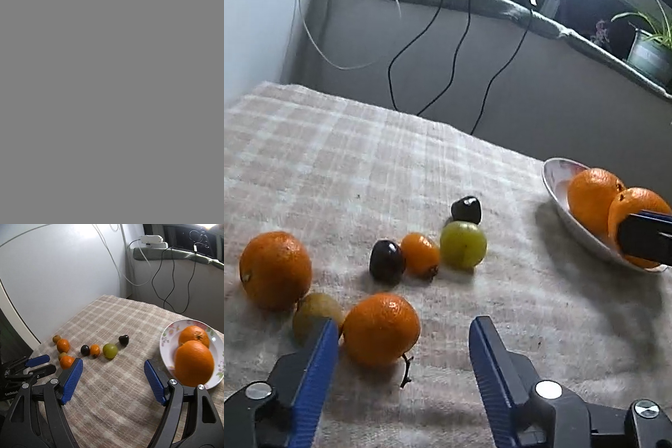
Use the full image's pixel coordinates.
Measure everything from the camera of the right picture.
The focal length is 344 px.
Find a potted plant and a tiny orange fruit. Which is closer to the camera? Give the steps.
Potted plant: at (657, 50), depth: about 56.8 cm
Tiny orange fruit: at (420, 254), depth: about 21.5 cm
Comparison: 21.5 < 56.8
Closer: tiny orange fruit
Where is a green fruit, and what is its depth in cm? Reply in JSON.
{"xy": [462, 245], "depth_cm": 23.0}
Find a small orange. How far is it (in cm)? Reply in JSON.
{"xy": [379, 328], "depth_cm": 14.8}
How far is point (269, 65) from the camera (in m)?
0.437
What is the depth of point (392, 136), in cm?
35.2
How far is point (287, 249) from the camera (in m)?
0.163
